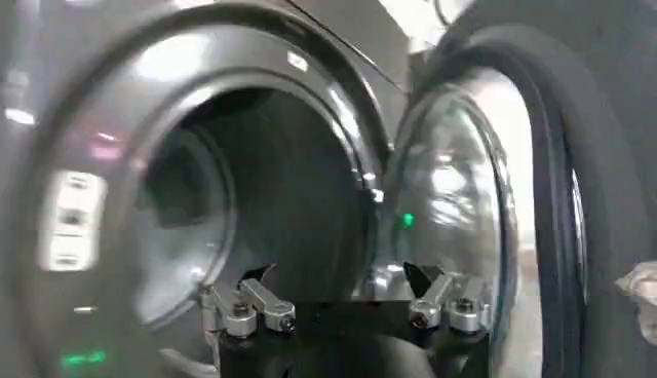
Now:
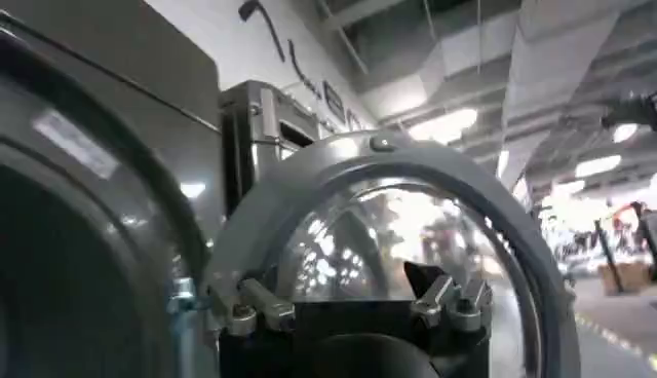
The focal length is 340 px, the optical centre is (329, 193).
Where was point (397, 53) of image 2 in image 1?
out of view
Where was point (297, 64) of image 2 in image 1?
out of view
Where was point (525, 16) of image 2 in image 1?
out of view
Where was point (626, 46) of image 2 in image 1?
out of view
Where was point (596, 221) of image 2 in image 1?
out of view
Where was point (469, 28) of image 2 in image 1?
out of view
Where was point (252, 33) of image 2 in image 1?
out of view
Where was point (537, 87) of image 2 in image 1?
out of view
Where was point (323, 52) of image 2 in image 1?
out of view
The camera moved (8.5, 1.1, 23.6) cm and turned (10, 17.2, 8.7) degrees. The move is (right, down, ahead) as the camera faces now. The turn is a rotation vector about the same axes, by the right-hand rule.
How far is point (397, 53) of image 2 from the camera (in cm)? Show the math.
Same point in image 1: out of view, so can't triangulate
Depth ≈ 523.7 cm
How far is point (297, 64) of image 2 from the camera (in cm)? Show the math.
Same point in image 1: out of view, so can't triangulate
Depth ≈ 318.9 cm
